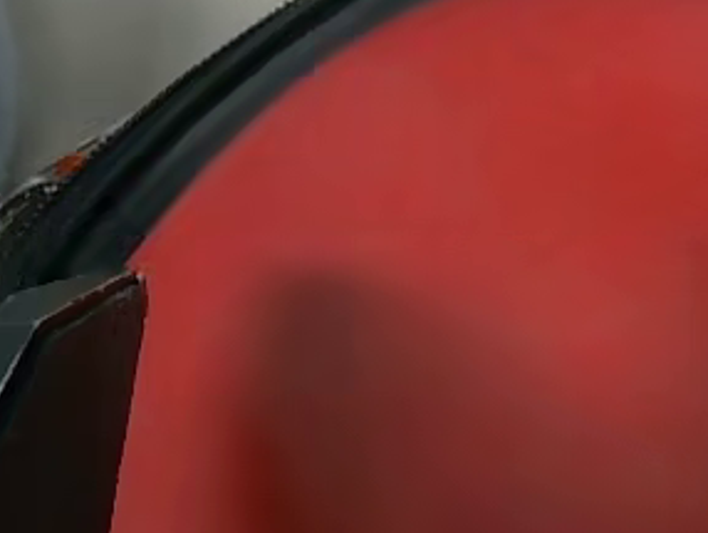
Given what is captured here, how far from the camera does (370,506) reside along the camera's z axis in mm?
99

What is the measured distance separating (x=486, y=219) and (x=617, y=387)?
0.025 m

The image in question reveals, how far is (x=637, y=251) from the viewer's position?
109 mm

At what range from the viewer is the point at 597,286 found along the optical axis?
108 mm

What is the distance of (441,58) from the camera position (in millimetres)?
127

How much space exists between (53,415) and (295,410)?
35 mm

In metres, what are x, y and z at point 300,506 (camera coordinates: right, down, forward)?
(-0.005, 0.024, 0.100)

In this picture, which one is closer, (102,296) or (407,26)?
(102,296)

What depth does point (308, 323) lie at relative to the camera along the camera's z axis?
11.0cm

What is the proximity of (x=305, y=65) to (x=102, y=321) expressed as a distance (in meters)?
0.054

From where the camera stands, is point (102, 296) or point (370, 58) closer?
point (102, 296)

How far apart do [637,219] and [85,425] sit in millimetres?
65

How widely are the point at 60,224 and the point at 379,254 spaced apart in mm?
37

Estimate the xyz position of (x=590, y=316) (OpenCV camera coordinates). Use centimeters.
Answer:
(2.6, 0.5, 10.6)

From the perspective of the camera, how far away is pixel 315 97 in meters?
0.126

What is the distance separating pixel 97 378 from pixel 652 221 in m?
0.063

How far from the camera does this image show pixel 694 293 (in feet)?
0.348

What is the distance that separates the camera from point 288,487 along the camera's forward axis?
10.1cm

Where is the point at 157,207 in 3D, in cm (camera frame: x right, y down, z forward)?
(-2.4, -0.7, 11.8)

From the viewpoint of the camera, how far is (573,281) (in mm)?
109
